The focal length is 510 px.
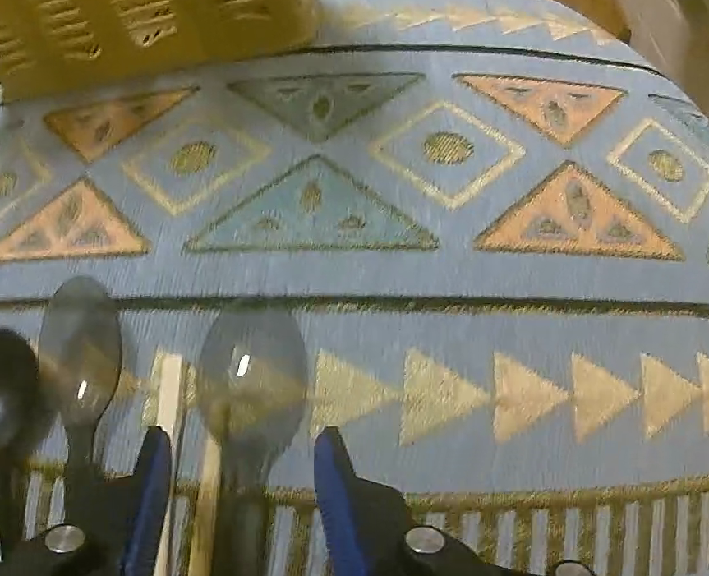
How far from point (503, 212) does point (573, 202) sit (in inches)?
1.21

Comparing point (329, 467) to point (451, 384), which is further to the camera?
point (451, 384)

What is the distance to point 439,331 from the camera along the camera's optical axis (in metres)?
0.157

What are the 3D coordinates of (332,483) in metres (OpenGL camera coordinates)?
(-0.004, -0.042, -0.103)

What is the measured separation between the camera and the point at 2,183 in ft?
0.649

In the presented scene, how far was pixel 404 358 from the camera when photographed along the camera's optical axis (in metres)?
0.153

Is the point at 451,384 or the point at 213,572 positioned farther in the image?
the point at 451,384

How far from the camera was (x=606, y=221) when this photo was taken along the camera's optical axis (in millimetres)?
174

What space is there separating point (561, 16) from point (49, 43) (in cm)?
26.8

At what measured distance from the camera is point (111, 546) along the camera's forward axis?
68 millimetres

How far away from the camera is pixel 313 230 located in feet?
0.575

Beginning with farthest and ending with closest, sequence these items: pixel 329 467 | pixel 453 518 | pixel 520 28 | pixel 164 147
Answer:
1. pixel 520 28
2. pixel 164 147
3. pixel 453 518
4. pixel 329 467

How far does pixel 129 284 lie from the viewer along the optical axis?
0.552 ft

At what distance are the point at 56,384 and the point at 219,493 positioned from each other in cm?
6.9

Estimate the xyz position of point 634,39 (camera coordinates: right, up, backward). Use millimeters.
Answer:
(420, 353, -581)

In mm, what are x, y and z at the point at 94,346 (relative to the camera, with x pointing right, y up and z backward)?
(-87, -19, -154)

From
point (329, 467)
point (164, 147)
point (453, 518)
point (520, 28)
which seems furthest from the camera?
point (520, 28)

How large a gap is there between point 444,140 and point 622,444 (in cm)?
12.7

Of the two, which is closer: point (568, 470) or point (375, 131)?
point (568, 470)

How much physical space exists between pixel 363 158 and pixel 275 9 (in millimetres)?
86

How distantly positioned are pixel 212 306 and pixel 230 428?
4.2 centimetres

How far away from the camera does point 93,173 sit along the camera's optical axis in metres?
0.194

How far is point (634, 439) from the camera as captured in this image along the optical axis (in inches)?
5.48
